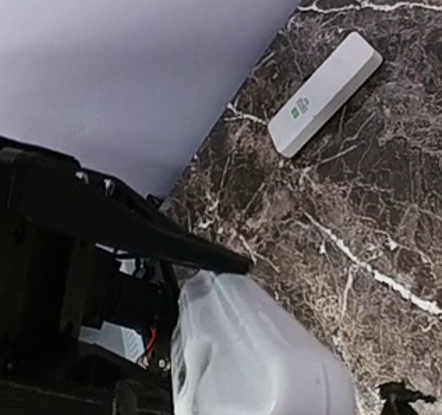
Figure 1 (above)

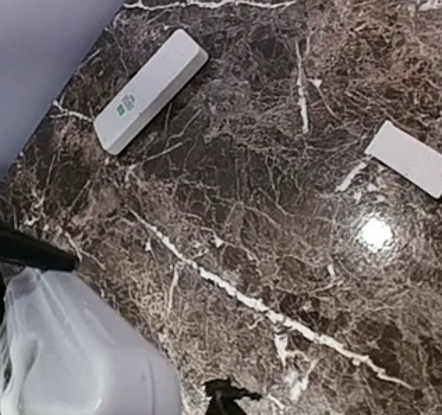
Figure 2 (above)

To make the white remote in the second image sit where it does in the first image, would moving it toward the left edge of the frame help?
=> no
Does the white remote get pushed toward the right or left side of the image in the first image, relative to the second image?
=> right
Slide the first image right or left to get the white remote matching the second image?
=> left
